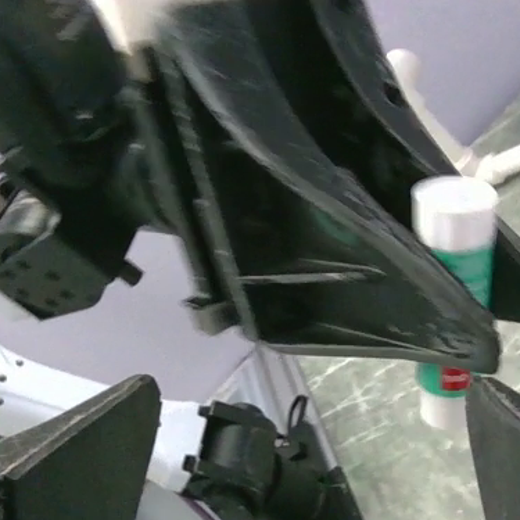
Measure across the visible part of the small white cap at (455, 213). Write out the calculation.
Actual size ≈ 2.0 cm
Edges: (413, 213), (495, 213)
Size in the image = 495 - 413 = 82 px
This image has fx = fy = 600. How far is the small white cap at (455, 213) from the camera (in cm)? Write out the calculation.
Depth = focal length × actual size / size in the image = 600 × 2.0 / 82 = 14.6 cm
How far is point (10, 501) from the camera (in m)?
0.082
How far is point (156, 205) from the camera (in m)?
0.228
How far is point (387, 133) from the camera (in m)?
0.173
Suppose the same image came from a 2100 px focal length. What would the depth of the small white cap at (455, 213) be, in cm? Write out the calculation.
Depth = focal length × actual size / size in the image = 2100 × 2.0 / 82 = 51.2 cm
